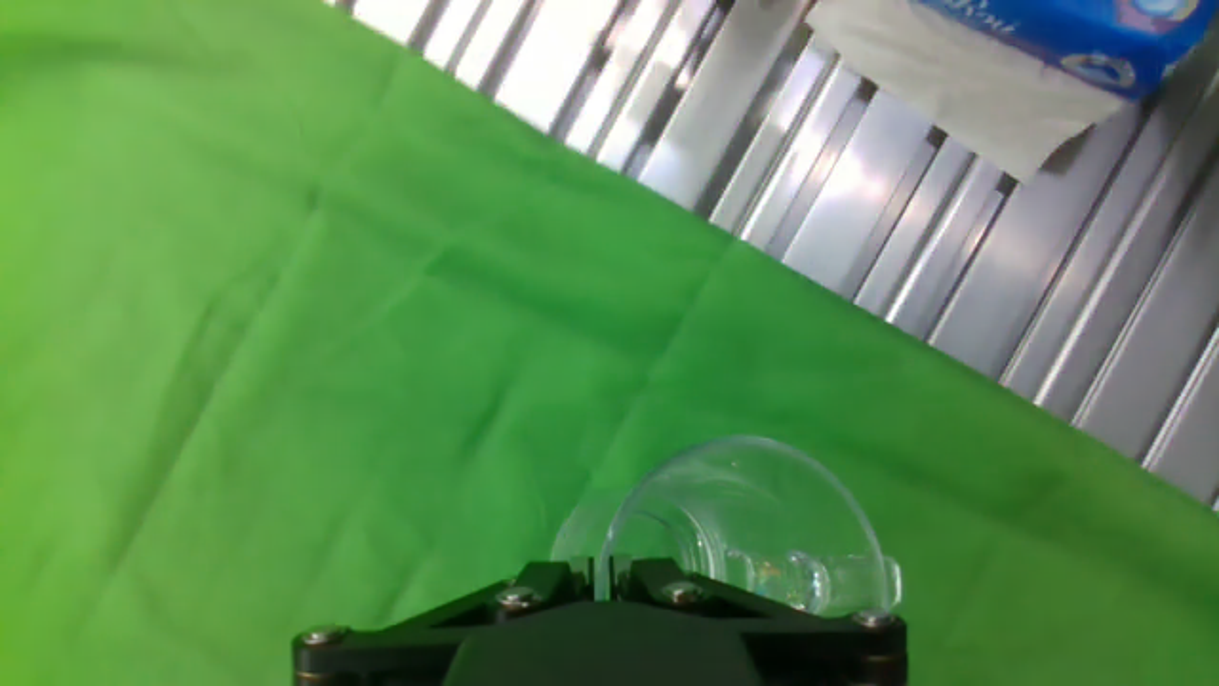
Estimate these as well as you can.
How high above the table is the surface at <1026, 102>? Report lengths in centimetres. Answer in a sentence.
It's 2.6 cm up.

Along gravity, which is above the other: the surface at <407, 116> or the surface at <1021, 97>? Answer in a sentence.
The surface at <1021, 97> is higher.

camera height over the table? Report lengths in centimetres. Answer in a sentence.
It's 41.2 cm up.

